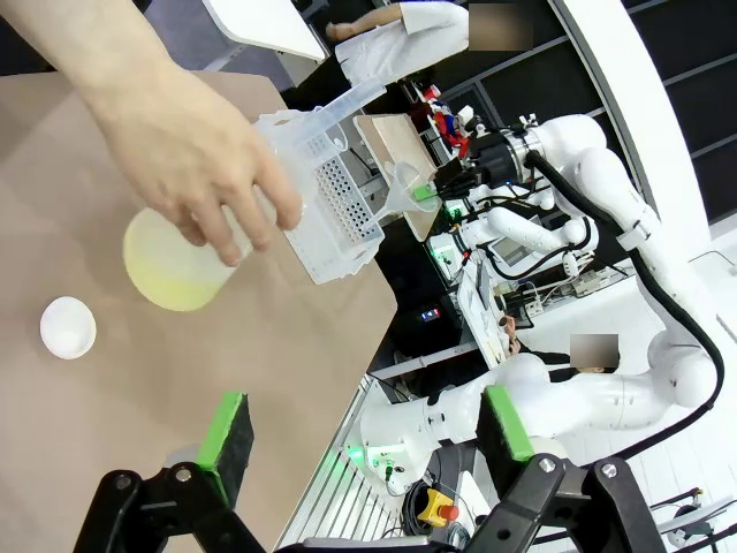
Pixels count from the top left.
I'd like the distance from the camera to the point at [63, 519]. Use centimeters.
about 22.2 cm

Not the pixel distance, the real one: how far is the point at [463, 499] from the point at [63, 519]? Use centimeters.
about 103.6 cm

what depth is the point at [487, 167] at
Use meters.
about 0.649 m

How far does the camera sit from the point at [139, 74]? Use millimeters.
about 209 mm

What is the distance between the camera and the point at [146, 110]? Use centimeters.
about 21.8 cm

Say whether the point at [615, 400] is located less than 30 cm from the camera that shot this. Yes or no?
no

